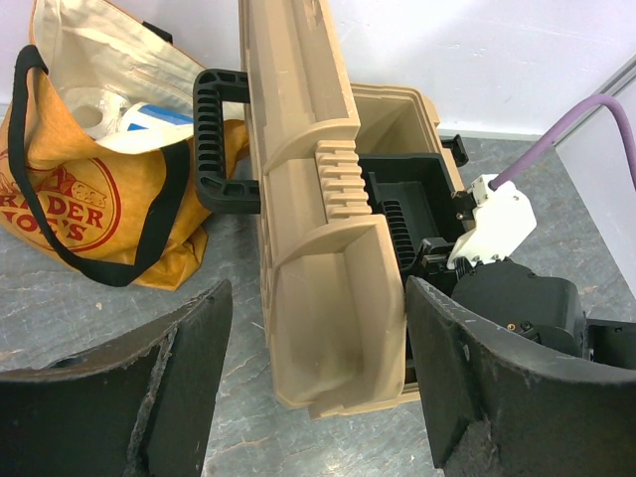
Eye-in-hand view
- In which direction and by how much should the end effector translate sideways to align with the orange-yellow cloth bag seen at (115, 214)? Answer in centimetres. Use signs: + is right.
= -24.0
- Would the hand remain short of the black handle seen at (222, 194) following a 30 cm forward move along its axis?
= no
- In this picture, the black handle seen at (222, 194) is left of the gripper or right?
= left
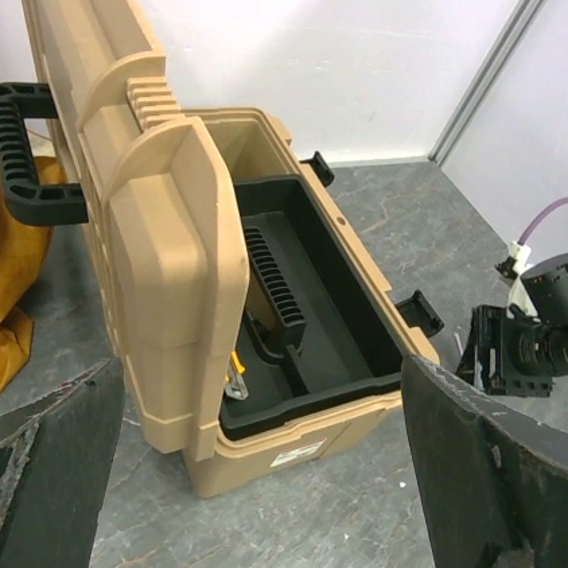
- In which direction and by how much should the end effector translate sideways to align with the lid? Answer in centimetres. Positive means right.
= -3.9
- Would the hand remain short of the dotted black handle seen at (38, 205) following a 10 cm forward move along its axis?
= yes
- In this picture, the box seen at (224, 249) is left of the gripper or right?
= left
